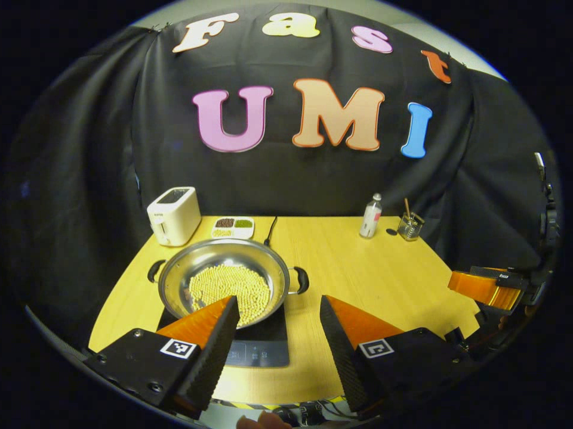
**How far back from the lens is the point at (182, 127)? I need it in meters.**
Somewhere near 0.555 meters.

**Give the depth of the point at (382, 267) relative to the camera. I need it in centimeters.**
Its depth is about 52.9 centimeters.

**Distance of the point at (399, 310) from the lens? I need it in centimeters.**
Depth: 37.1 centimeters.

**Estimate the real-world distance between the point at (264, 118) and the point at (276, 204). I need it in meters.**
Close to 0.378 meters.

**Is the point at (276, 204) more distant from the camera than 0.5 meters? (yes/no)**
Yes

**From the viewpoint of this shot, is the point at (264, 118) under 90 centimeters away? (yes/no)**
Yes

